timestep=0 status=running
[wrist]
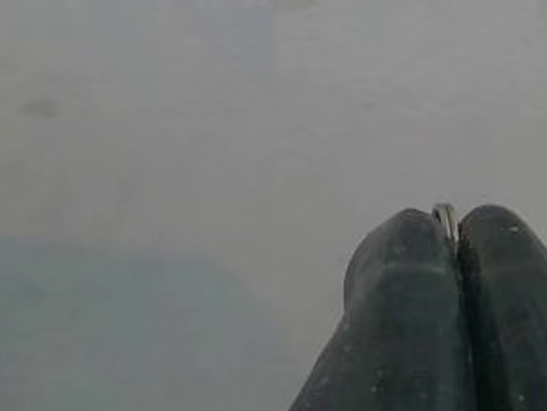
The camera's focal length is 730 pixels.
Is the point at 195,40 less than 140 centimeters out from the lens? Yes.
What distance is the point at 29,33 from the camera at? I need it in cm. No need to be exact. That's 67 centimeters.
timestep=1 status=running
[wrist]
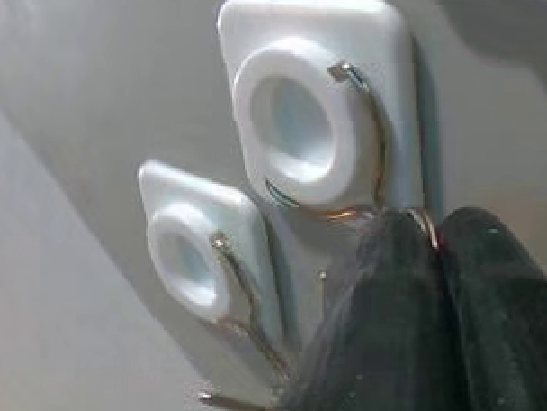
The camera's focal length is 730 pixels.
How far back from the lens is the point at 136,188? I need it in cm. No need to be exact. 22 centimeters from the camera.
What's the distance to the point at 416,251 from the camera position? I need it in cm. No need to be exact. Roughly 8 centimeters from the viewpoint.
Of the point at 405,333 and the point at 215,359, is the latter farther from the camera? Yes.
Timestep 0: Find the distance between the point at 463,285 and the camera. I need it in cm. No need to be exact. It's roughly 8 centimeters from the lens.
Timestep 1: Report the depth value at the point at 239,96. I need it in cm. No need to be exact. Maybe 14 centimeters.
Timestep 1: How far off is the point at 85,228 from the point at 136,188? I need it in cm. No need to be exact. Estimated: 6 centimeters.
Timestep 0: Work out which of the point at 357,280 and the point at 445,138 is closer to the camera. The point at 357,280 is closer to the camera.
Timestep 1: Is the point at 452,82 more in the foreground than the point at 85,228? Yes.
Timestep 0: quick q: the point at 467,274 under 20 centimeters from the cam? Yes.
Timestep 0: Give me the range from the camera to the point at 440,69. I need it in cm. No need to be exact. Its depth is about 55 centimeters.
